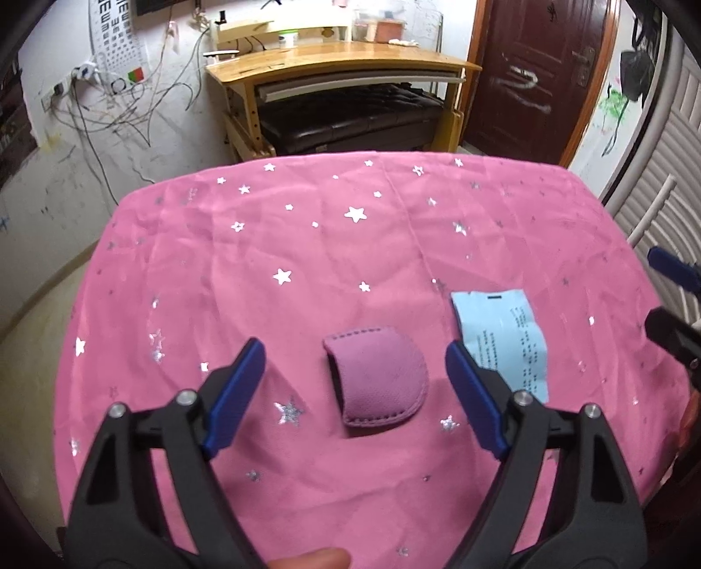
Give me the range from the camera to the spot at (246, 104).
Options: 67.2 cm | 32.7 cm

67.2 cm

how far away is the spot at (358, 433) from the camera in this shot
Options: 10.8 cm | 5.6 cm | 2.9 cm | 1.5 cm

10.8 cm

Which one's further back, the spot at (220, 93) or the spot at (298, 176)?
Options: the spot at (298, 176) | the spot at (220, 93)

the spot at (220, 93)

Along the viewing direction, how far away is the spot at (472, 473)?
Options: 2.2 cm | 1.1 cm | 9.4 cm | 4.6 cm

9.4 cm

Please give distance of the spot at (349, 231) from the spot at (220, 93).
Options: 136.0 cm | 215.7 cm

136.0 cm

